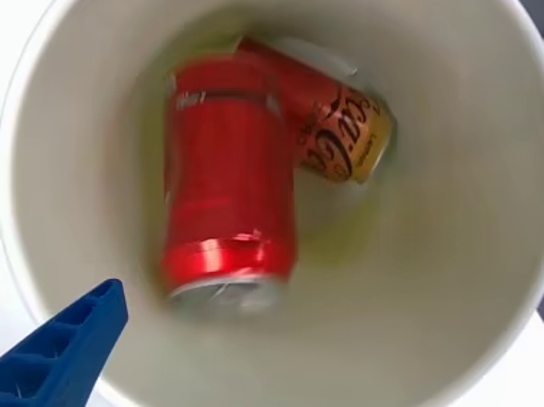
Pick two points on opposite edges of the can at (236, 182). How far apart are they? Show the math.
True size ≈ 6.7 cm
Edge pixels: (165, 181), (293, 184)
Size in the image = √((293 − 165)² + (184 − 181)²) = 128 px
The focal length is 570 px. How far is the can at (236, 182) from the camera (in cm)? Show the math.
Depth = focal length × true size ÷ size in the image = 570 × 6.7 ÷ 128 = 29.8 cm
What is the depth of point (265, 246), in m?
0.271
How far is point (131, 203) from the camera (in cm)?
28.8
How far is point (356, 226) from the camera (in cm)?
40.1
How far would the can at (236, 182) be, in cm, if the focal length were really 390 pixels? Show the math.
Depth = focal length × true size ÷ size in the image = 390 × 6.7 ÷ 128 = 20.4 cm
